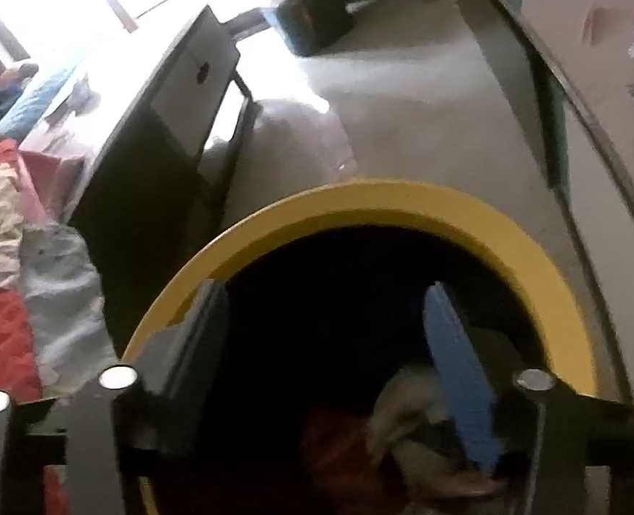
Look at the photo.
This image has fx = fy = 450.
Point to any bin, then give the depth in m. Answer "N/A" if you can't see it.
column 381, row 199, 0.26 metres
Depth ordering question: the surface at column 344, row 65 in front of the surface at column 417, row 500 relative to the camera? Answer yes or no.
No
